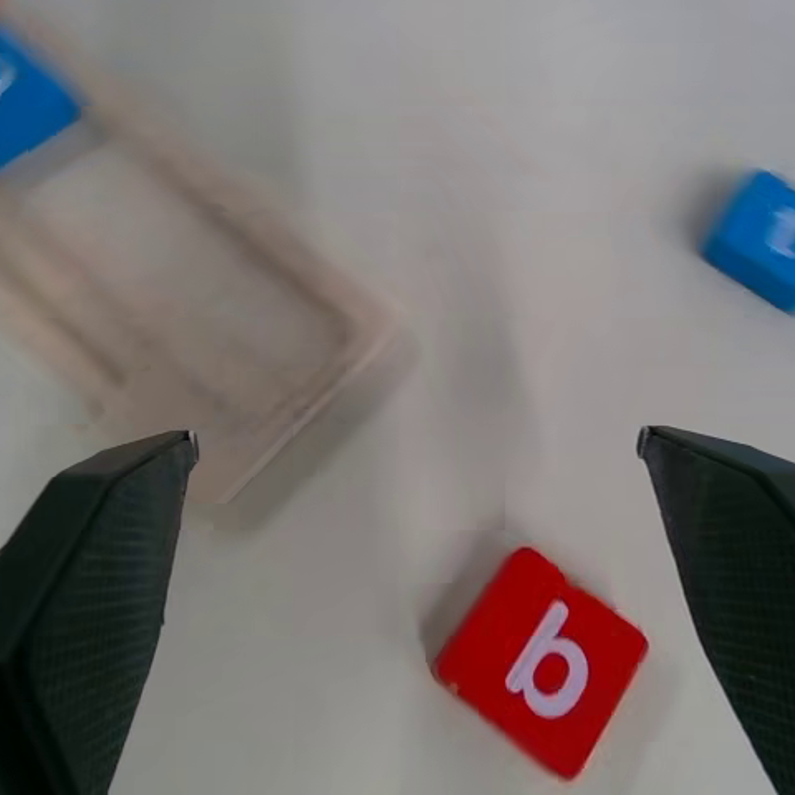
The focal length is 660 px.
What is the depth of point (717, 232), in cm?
17.9
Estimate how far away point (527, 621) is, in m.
0.140
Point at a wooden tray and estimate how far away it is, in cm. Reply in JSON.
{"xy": [143, 272], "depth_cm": 16.7}
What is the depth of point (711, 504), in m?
0.083
